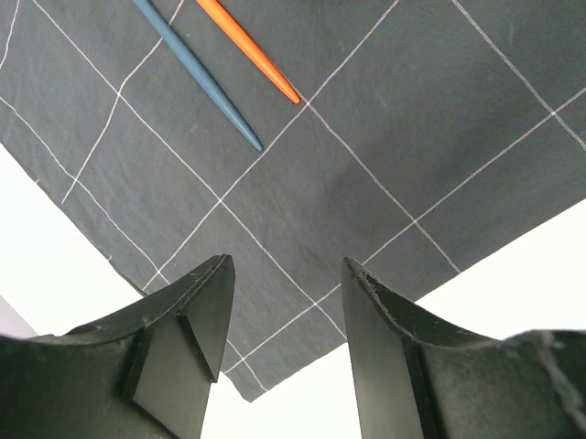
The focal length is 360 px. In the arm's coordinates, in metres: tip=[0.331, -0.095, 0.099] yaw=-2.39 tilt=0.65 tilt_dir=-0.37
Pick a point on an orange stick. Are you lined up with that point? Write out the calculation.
Orange stick: at (279, 80)
Where the gripper would land if lowered vertically: (333, 209)
Gap right in the image ≈ -0.034 m
Gap up in the image ≈ 0.077 m
Image right, in the arm's axes = (cos(yaw), sin(yaw)) = (cos(-2.39), sin(-2.39)) = (-0.731, -0.683)
Image up, in the arm's axes = (-sin(yaw), cos(yaw)) = (0.683, -0.731)
Move = gap right × image right + gap up × image up = -0.034 × (-0.731, -0.683) + 0.077 × (0.683, -0.731) = (0.077, -0.033) m
Goal = tip + move = (0.331, -0.095) + (0.077, -0.033) = (0.408, -0.128) m
Length of the move = √(0.077² + (-0.033)²) = 0.084 m
Lined up (within 0.02 m)? 0.084 ≥ 0.02, so no
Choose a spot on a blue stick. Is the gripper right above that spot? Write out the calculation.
Blue stick: at (186, 57)
Where the gripper would land if lowered vertically: (333, 209)
Gap right in the image ≈ -0.094 m
Gap up in the image ≈ 0.091 m
Image right, in the arm's axes = (cos(yaw), sin(yaw)) = (cos(-2.39), sin(-2.39)) = (-0.731, -0.683)
Image up, in the arm's axes = (-sin(yaw), cos(yaw)) = (0.683, -0.731)
Move = gap right × image right + gap up × image up = -0.094 × (-0.731, -0.683) + 0.091 × (0.683, -0.731) = (0.131, -0.002) m
Goal = tip + move = (0.331, -0.095) + (0.131, -0.002) = (0.462, -0.097) m
Length of the move = √(0.131² + (-0.002)²) = 0.131 m
Lined up (within 0.02 m)? 0.131 ≥ 0.02, so no
